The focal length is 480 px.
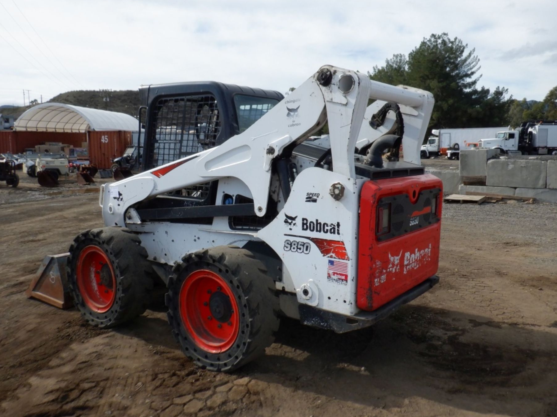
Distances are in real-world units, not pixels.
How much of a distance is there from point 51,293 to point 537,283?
607cm

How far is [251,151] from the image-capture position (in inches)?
155

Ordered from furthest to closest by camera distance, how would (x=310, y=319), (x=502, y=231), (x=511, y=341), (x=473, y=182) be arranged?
(x=473, y=182) > (x=502, y=231) > (x=511, y=341) > (x=310, y=319)

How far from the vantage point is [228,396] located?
140 inches

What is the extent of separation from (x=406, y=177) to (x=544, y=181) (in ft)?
34.7

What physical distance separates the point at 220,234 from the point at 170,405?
1531 mm

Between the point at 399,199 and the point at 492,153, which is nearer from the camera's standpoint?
the point at 399,199

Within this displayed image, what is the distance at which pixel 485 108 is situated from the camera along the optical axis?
161ft

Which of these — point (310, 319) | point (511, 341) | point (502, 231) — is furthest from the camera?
point (502, 231)

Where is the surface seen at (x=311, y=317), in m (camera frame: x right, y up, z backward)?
(0.25, -0.83, -3.72)

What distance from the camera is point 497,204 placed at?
1289 centimetres

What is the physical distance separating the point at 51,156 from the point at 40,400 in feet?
91.0

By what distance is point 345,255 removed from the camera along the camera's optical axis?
11.3 ft

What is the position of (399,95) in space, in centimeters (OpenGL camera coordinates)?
(101, 94, -402)

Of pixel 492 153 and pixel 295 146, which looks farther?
pixel 492 153

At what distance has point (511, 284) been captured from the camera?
6293 mm

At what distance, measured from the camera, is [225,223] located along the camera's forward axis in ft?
14.3

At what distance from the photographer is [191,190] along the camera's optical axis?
4.73m

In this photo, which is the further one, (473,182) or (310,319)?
(473,182)

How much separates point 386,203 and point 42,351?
3.33 m

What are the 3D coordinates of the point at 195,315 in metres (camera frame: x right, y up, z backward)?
(-0.71, -0.91, -4.14)

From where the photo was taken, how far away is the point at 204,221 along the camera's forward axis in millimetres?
4526

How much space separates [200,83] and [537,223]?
8.84 m
